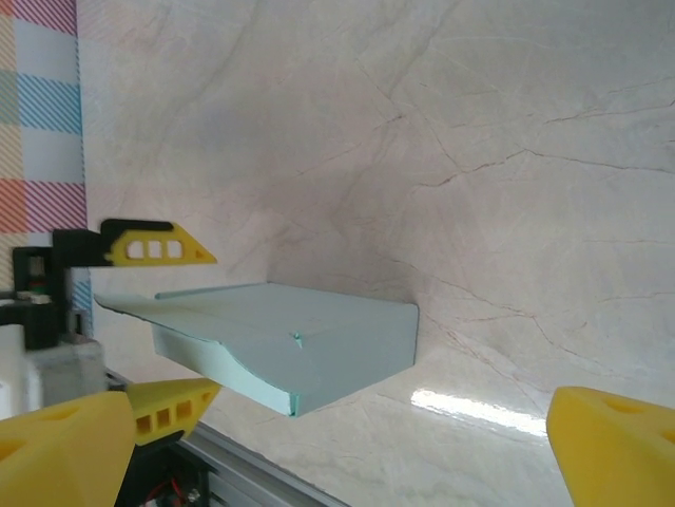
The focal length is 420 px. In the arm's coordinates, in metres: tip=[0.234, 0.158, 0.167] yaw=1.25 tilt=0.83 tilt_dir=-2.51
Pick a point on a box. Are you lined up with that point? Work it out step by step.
Box: pixel (307, 342)
Where the gripper would land, going straight down: (545, 318)
Error right in the picture ~ -0.076 m
Error up in the picture ~ -0.006 m
Picture right, in the arm's axes = (cos(yaw), sin(yaw)) = (cos(1.25), sin(1.25)) = (0.315, 0.949)
Picture up, in the arm's axes = (-sin(yaw), cos(yaw)) = (-0.949, 0.315)
Move = error right * picture right + error up * picture up = -0.076 * (0.315, 0.949) + (-0.006) * (-0.949, 0.315) = (-0.018, -0.074) m
New position = tip + move = (0.234, 0.158) + (-0.018, -0.074) = (0.216, 0.084) m
Length of the move = sqrt((-0.018)**2 + (-0.074)**2) = 0.076 m
Lined up (within 0.02 m)? 0.076 >= 0.02, so no
